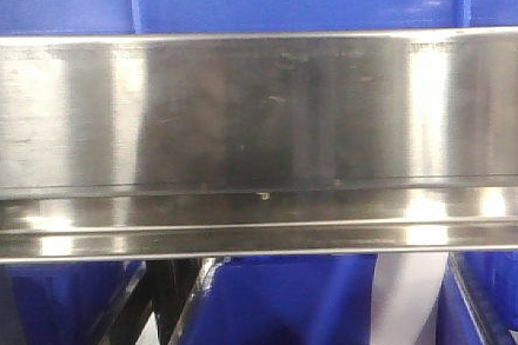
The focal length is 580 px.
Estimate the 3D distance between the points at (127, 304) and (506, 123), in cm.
98.7
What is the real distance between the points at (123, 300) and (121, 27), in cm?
93.8
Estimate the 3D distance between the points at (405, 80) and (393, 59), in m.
0.010
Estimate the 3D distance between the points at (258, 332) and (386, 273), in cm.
22.1
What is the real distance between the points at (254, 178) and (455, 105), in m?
0.091
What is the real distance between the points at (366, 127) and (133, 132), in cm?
9.9
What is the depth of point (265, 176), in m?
0.252
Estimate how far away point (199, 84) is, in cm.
24.1
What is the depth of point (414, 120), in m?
0.247
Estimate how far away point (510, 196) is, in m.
0.290
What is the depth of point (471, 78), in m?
0.241
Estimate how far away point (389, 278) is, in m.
0.847
